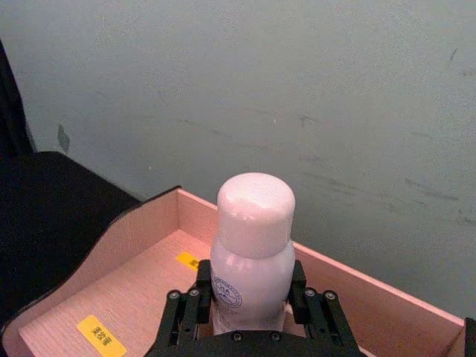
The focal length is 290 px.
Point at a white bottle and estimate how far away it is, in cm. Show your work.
Pixel: (251, 259)
Endpoints: (210, 253), (294, 254)
Size in pixels = √((294 - 210)² + (254 - 253)²) = 84 px
Real size ≈ 3.9 cm
Distance from the camera = focal length × real size / size in pixels = 290 × 3.9 / 84 = 13.5 cm
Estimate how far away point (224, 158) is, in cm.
38.6
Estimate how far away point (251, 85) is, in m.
0.32
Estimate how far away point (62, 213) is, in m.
0.51
